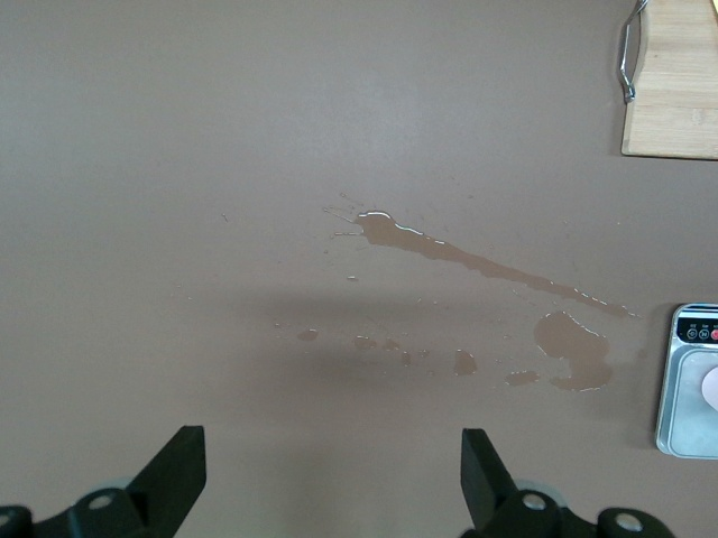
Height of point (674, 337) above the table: 1.6 cm
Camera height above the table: 54.9 cm
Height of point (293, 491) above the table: 0.0 cm
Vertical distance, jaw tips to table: 39.7 cm
